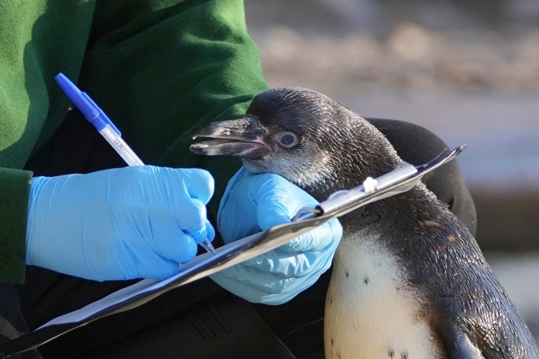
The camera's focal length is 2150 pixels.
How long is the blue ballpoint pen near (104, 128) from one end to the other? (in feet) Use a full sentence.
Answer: In the real world, the longest dimension of the blue ballpoint pen near (104, 128) is about 0.5 ft.
